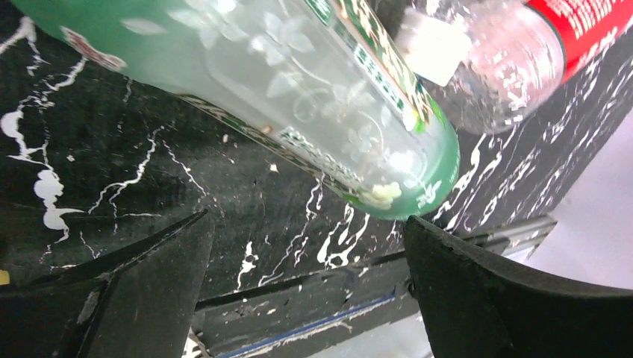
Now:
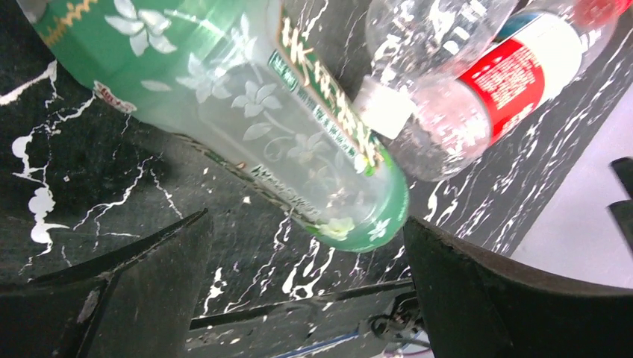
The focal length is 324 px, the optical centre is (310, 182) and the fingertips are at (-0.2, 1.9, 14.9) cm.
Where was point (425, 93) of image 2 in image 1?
[484, 24]
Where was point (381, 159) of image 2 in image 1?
[430, 112]
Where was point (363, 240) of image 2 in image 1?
[410, 207]
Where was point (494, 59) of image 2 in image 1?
out of view
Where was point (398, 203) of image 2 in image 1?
[451, 162]
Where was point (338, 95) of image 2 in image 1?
[380, 31]
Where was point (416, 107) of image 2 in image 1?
[472, 44]
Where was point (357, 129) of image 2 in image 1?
[403, 75]
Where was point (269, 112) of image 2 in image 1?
[297, 56]
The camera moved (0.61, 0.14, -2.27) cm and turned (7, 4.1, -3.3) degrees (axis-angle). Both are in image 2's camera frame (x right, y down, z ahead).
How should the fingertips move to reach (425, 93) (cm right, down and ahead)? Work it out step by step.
In image 1: (484, 24)
Lens distortion: small
Without the rotation = (484, 24) rotated by (-7, -4.1, 3.3) degrees = (455, 83)
Parallax in x = 455 − 425 = 30 px
Pixels from centre = 455 − 310 = 145 px
Depth = (focal length × move right − pixels from centre × move ahead) / parallax = (324 × 0.61 − 145 × (-2.27)) / 30 = (197.64 − (-329.15)) / 30 = 526.79 / 30 = 17.6 cm
Right of the camera = (x − centre x) × depth / focal length = (425 − 310) × 17.6 / 324 = 6.2 cm
Down from the camera = (y − centre y) × depth / focal length = (93 − 182) × 17.6 / 324 = -4.8 cm
Offset = (right, down, depth) − fingertips = (6.2, -4.8, 17.6) − (-0.2, 1.9, 14.9) = (6.4, -6.7, 2.7) cm
Between the fingers? no
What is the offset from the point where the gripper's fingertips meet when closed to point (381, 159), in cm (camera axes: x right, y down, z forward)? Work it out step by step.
In image 1: (430, 112)
Lens distortion: small
Without the rotation = (430, 112) rotated by (-7, -4.1, 3.3) degrees = (405, 160)
Parallax in x = 405 − 381 = 24 px
Pixels from centre = 405 − 310 = 95 px
Depth = (focal length × move right − pixels from centre × move ahead) / parallax = (324 × 0.61 − 95 × (-2.27)) / 24 = (197.64 − (-215.65)) / 24 = 413.29 / 24 = 17.2 cm
Right of the camera = (x − centre x) × depth / focal length = (381 − 310) × 17.2 / 324 = 3.8 cm
Down from the camera = (y − centre y) × depth / focal length = (159 − 182) × 17.2 / 324 = -1.2 cm
Offset = (right, down, depth) − fingertips = (3.8, -1.2, 17.2) − (-0.2, 1.9, 14.9) = (4.0, -3.1, 2.3) cm
Between the fingers? no
